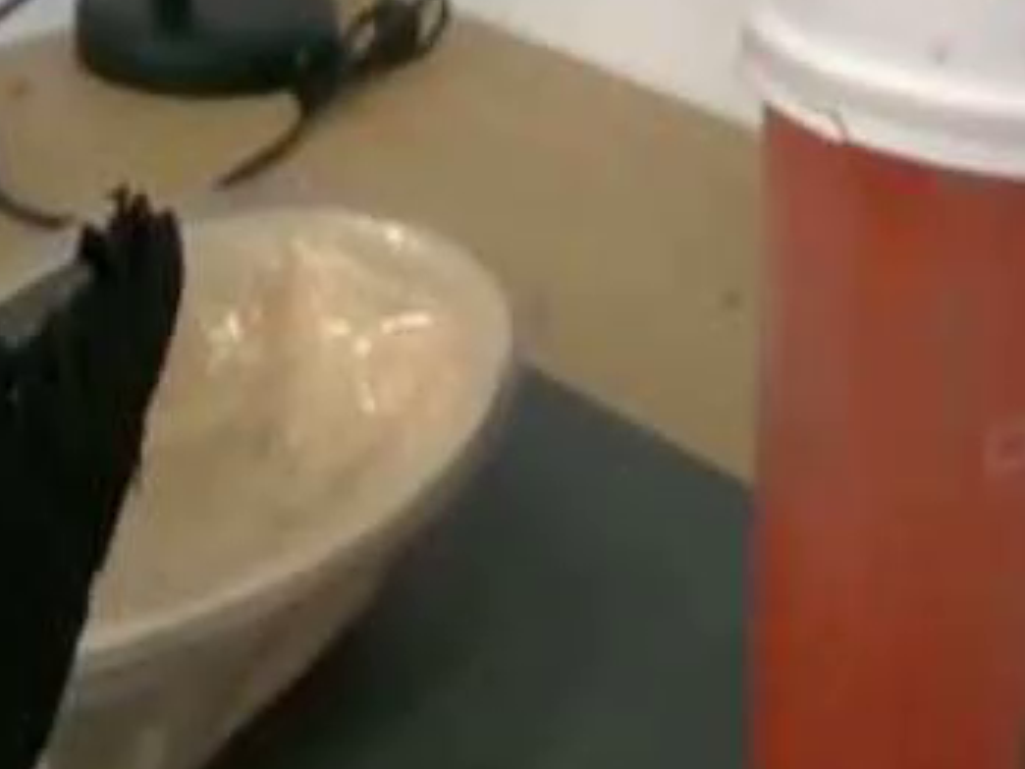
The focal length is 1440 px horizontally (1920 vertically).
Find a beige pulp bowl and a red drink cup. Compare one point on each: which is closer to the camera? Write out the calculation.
Beige pulp bowl: pixel (346, 343), depth ~ 46.5 cm
Red drink cup: pixel (973, 128), depth ~ 24.5 cm
Comparison: 24.5 < 46.5
Closer: red drink cup
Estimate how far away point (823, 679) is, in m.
0.293
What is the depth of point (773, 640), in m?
0.304
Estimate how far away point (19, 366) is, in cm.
9.7
